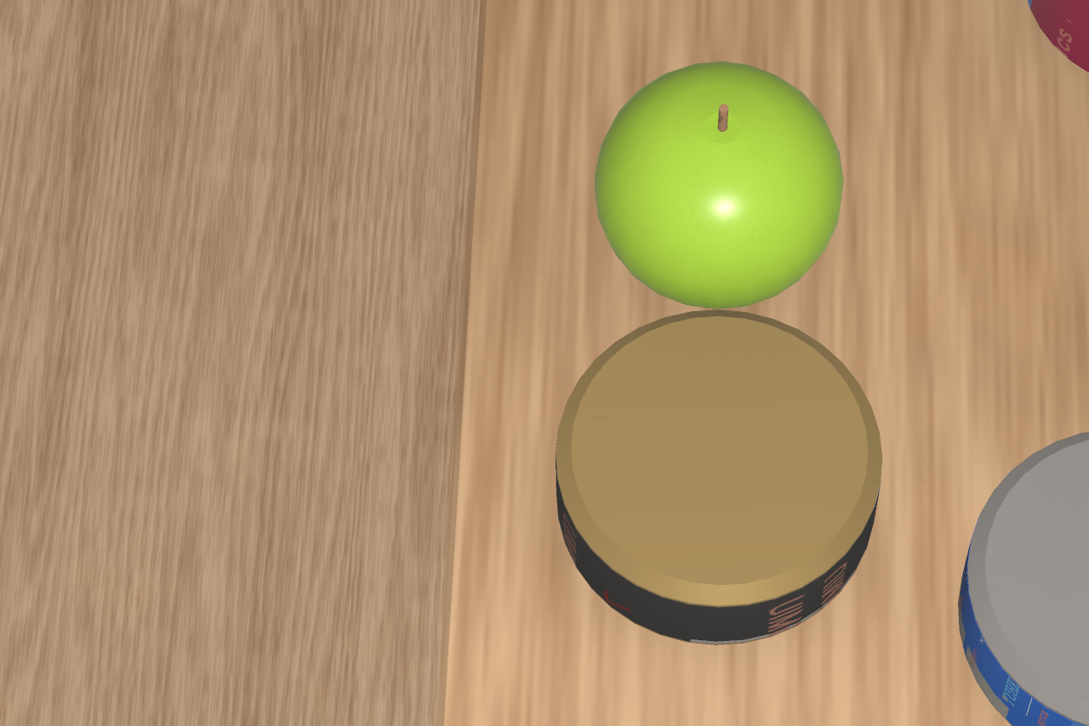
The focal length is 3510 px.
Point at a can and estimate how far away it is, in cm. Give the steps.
Pixel: (717, 476)
Endpoints: (701, 642), (733, 311)
Size in the image = sqrt((733 - 701)^2 + (642 - 311)^2) = 333 px
Physical size ≈ 8.8 cm
Depth = focal length * physical size / size in the image = 3510 * 8.8 / 333 = 92.8 cm
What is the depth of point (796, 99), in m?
0.94
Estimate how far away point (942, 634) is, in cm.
92.4
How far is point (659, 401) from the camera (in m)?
0.92
